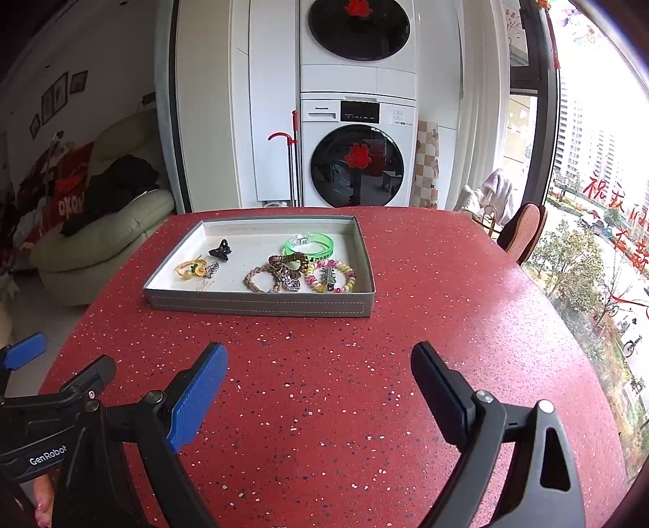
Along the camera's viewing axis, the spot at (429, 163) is 122cm out.
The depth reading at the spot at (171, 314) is 29cm.
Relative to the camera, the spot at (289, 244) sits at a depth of 39cm.
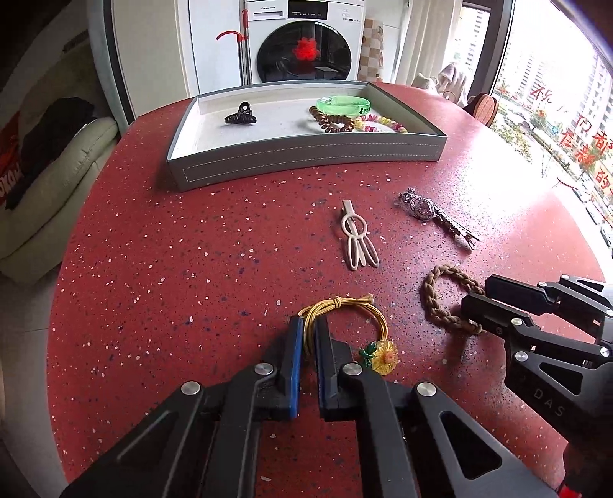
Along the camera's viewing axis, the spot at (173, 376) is 11cm out.
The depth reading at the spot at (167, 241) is 16cm.
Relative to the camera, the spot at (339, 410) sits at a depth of 6cm.
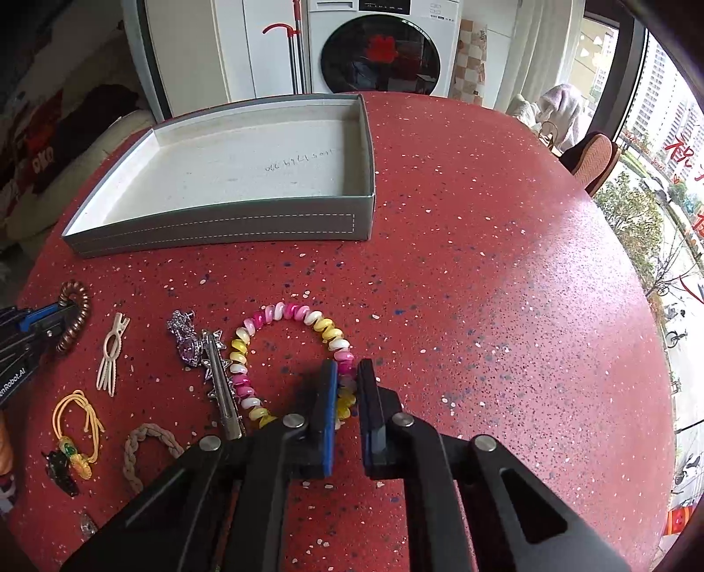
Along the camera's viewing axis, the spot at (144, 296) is 15cm out.
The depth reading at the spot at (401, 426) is 7cm.
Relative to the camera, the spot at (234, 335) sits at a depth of 14cm.
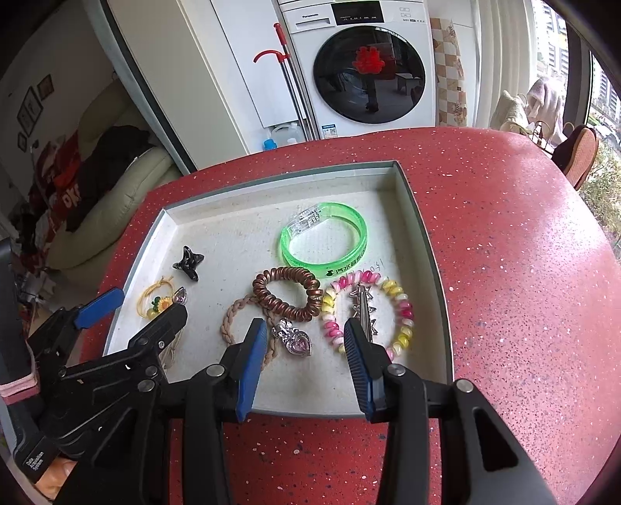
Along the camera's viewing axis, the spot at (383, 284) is 17cm out.
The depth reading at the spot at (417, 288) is 16cm.
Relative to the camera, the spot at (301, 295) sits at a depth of 19cm.
